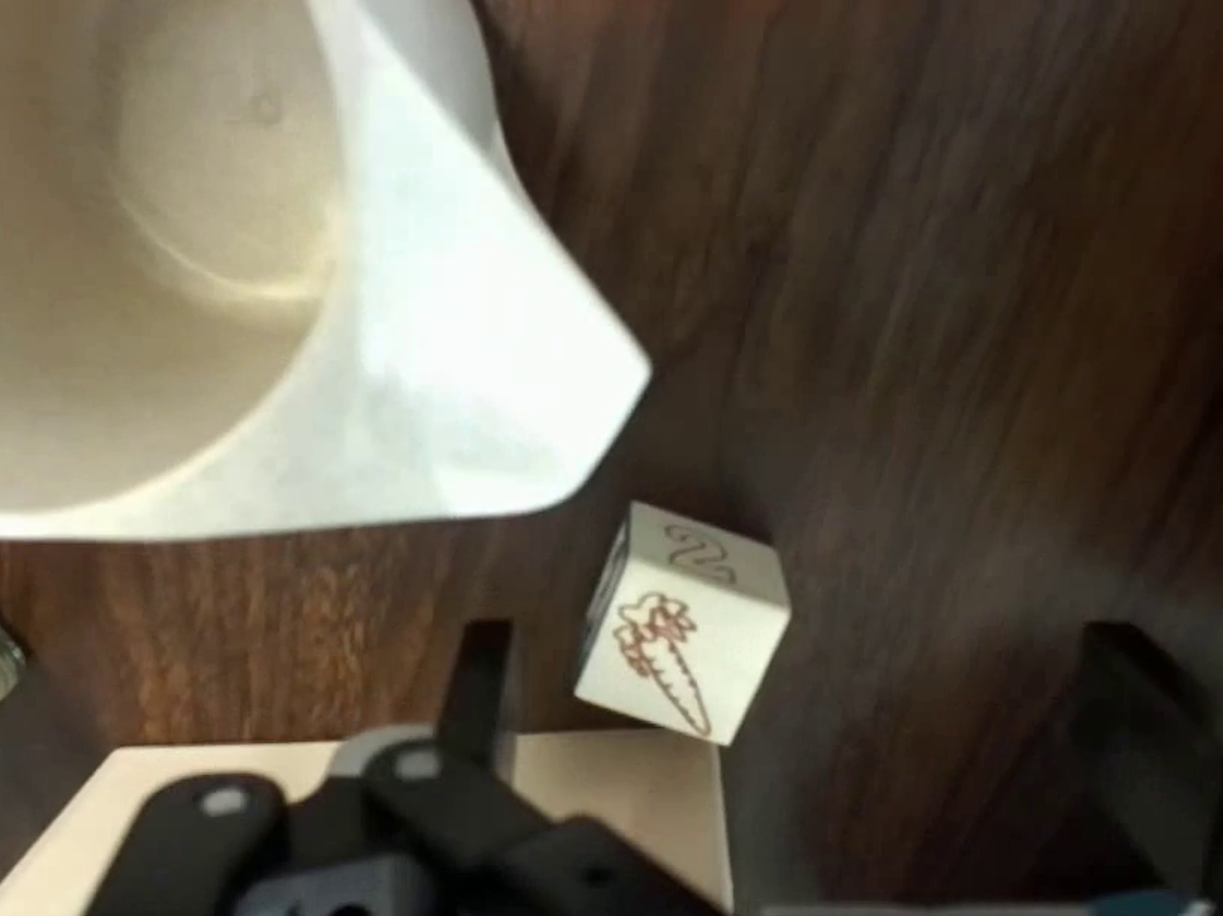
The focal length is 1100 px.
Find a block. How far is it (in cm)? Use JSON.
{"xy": [684, 625], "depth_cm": 18.5}
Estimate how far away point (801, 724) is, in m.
0.23
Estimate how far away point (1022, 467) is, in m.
0.21
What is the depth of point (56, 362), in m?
0.15
